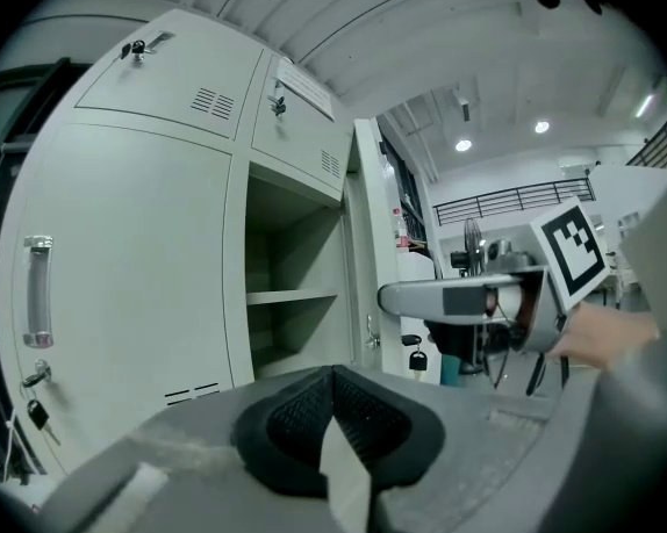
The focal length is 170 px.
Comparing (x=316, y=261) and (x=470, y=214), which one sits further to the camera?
(x=470, y=214)

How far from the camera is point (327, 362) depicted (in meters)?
0.456

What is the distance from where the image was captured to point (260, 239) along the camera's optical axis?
2.182 feet

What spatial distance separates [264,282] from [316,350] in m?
0.333

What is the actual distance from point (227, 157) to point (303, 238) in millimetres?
348

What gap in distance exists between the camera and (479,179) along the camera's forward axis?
459.3 centimetres

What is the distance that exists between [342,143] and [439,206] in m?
6.487

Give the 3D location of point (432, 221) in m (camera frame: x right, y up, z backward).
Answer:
(3.108, 1.446, -5.069)

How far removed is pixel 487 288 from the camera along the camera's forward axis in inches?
3.67

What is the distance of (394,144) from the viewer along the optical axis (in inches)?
160.13

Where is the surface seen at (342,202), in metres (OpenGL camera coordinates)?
(0.023, 0.168, -0.450)

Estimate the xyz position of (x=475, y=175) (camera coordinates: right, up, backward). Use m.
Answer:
(4.743, 3.082, -4.653)

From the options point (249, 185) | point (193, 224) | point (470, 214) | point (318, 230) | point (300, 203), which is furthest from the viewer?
point (470, 214)

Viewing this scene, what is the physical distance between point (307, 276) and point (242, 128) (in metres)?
0.404

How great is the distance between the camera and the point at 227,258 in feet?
0.660

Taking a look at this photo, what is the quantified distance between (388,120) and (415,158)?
1811 mm

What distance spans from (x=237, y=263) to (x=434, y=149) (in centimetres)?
653.6

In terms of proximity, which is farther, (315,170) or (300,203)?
(300,203)

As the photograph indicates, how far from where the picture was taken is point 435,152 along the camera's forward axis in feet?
15.351

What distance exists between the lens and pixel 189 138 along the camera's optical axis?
0.556 feet

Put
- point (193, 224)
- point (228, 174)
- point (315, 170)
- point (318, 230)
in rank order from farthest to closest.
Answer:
point (318, 230), point (315, 170), point (228, 174), point (193, 224)

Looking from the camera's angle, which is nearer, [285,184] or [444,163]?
[285,184]

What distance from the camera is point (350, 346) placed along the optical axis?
0.412 meters
